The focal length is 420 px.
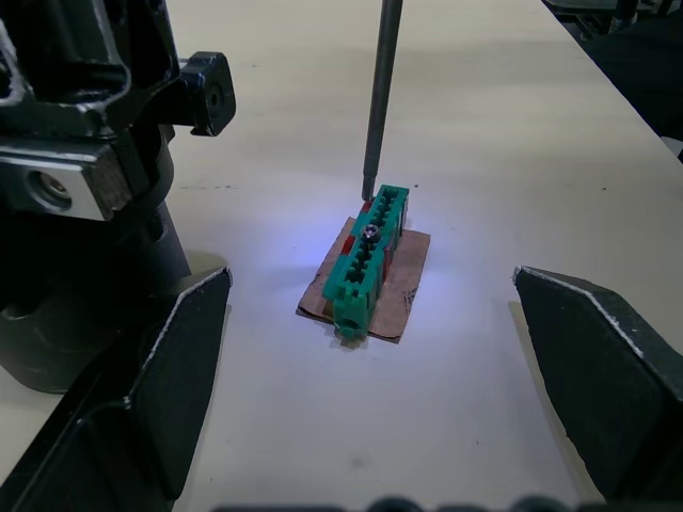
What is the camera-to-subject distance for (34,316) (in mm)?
74

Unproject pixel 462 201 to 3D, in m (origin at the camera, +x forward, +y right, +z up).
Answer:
(0.148, 0.043, 0.018)

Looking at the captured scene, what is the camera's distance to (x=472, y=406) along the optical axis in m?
0.092

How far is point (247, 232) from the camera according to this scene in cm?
13.8

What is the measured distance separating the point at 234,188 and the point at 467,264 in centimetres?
8.8

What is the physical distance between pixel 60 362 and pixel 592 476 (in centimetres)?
10.2

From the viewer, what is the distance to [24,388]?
0.318 ft

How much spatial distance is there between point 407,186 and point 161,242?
0.313ft

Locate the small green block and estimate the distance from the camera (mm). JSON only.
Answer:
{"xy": [366, 259], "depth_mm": 107}

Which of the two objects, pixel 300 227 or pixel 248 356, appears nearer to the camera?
pixel 248 356

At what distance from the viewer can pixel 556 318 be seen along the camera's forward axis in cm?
8.2

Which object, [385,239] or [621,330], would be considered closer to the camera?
[621,330]

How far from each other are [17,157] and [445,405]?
8.9cm

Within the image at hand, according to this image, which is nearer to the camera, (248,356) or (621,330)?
(621,330)

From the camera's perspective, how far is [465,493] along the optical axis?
79 mm

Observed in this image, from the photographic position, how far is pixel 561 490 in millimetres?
79

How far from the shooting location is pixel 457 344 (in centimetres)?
10.4

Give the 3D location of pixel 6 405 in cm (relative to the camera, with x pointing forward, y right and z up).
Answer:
(9.4, -7.6, -3.5)
